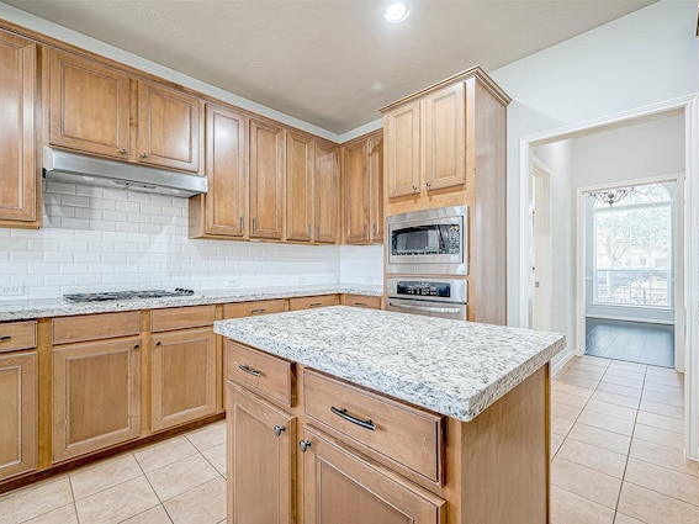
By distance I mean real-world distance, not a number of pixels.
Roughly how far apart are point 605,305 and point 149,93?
8.73m

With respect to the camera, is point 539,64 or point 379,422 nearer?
point 379,422

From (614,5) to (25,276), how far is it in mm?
4106

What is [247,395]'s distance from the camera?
1211 millimetres

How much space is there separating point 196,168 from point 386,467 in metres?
2.58

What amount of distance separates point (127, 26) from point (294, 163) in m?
1.61

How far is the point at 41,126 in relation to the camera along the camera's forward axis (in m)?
2.00

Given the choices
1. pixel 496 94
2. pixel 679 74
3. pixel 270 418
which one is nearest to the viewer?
pixel 270 418

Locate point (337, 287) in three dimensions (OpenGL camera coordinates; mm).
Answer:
(-139, -275, -3711)

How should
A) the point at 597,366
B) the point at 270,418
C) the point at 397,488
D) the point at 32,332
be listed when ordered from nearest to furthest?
the point at 397,488, the point at 270,418, the point at 32,332, the point at 597,366

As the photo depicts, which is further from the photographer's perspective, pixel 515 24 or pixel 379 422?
pixel 515 24

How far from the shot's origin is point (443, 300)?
8.36 feet

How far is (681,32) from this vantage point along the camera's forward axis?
86.3 inches

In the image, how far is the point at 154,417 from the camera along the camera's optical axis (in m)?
2.22

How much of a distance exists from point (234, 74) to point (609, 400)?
13.7 ft

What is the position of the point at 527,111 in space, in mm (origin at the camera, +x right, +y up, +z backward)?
(1355, 1155, -2764)

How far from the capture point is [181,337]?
7.66ft

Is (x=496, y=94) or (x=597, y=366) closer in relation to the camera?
(x=496, y=94)

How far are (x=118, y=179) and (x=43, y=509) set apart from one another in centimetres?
186

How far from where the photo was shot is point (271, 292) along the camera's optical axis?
2.94m

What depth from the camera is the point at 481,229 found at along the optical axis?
8.16 ft

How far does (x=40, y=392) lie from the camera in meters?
1.79

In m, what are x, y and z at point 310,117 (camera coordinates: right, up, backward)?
(-0.43, 1.56, -3.76)
